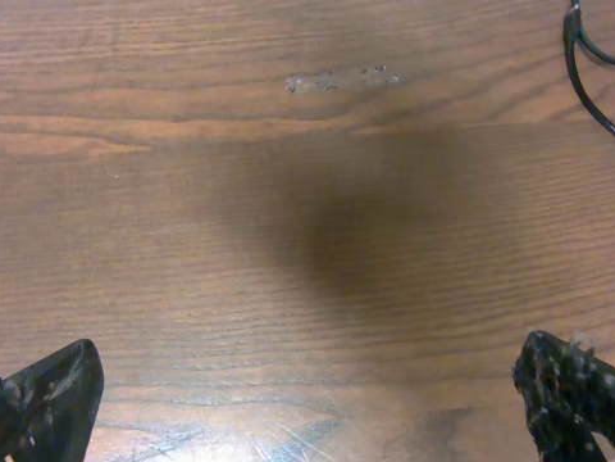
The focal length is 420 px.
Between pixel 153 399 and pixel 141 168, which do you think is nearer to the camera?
pixel 153 399

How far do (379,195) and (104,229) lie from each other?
182 mm

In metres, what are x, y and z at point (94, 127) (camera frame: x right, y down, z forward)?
(-0.150, -0.072, 0.287)

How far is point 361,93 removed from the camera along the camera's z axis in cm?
29.9

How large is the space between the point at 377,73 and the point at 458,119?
67 millimetres

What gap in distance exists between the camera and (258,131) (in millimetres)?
289

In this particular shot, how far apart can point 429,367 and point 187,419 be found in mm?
145

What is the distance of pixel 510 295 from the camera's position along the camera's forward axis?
262 mm

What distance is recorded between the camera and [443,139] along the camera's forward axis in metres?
0.29

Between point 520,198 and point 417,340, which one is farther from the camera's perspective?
point 520,198

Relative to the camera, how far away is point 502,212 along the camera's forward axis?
0.28 meters

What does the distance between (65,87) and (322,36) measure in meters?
0.19

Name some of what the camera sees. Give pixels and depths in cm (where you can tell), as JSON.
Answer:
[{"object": "cables", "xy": [572, 64]}, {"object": "small pale scuff", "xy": [336, 80], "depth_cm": 30.2}]

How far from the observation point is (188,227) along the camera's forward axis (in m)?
0.27

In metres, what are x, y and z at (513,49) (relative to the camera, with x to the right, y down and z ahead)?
(0.155, -0.136, 0.313)

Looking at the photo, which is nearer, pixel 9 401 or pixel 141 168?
pixel 9 401

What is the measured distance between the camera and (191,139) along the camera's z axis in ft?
0.94

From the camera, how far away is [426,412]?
24.2 cm
